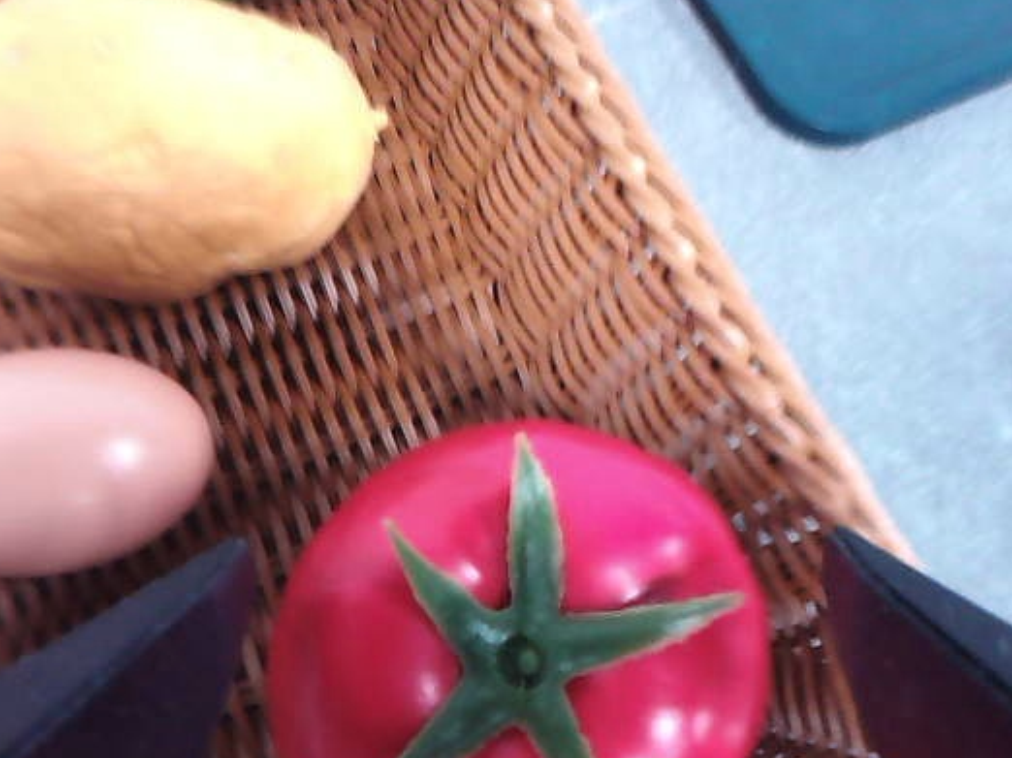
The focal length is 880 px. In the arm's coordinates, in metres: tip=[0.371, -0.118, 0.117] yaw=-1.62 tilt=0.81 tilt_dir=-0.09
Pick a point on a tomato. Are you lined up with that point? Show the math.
Tomato: pixel (369, 663)
Going straight down, the gripper lands at: (546, 568)
Gap right in the picture ≈ -0.025 m
Gap up in the picture ≈ -0.013 m
Picture right, in the arm's axes = (cos(yaw), sin(yaw)) = (cos(-1.62), sin(-1.62)) = (-0.049, -0.999)
Picture up, in the arm's axes = (-sin(yaw), cos(yaw)) = (0.999, -0.049)
Move = gap right · picture right + gap up · picture up = -0.025 · (-0.049, -0.999) + (-0.013) · (0.999, -0.049) = (-0.012, 0.026) m
Goal = tip + move = (0.371, -0.118) + (-0.012, 0.026) = (0.359, -0.092) m
Distance to move = √((-0.012)² + 0.026²) = 0.029 m
Lined up (within 0.02 m)? 0.029 ≥ 0.02, so no
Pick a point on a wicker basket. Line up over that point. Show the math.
Wicker basket: pixel (524, 266)
Going straight down, the gripper lands at: (546, 568)
Gap right in the picture ≈ -0.002 m
Gap up in the picture ≈ 0.082 m
Picture right, in the arm's axes = (cos(yaw), sin(yaw)) = (cos(-1.62), sin(-1.62)) = (-0.049, -0.999)
Picture up, in the arm's axes = (-sin(yaw), cos(yaw)) = (0.999, -0.049)
Move = gap right · picture right + gap up · picture up = -0.002 · (-0.049, -0.999) + 0.082 · (0.999, -0.049) = (0.082, -0.002) m
Goal = tip + move = (0.371, -0.118) + (0.082, -0.002) = (0.453, -0.120) m
Distance to move = √(0.082² + (-0.002)²) = 0.082 m
Lined up before moving (within 0.02 m)? 0.082 ≥ 0.02, so no
